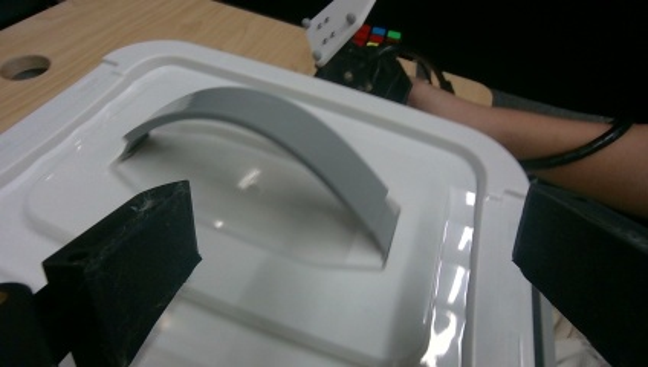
- greater camera distance (point (352, 66), the grey arched handle at (306, 146)): point (352, 66)
- greater camera distance (point (312, 66), point (152, 202)): point (312, 66)
- greater camera distance (point (86, 130), point (540, 129)): point (540, 129)
- greater camera distance (point (136, 260), point (343, 66)): point (343, 66)
- measured distance the grey arched handle at (306, 146) to point (540, 129): 11 in
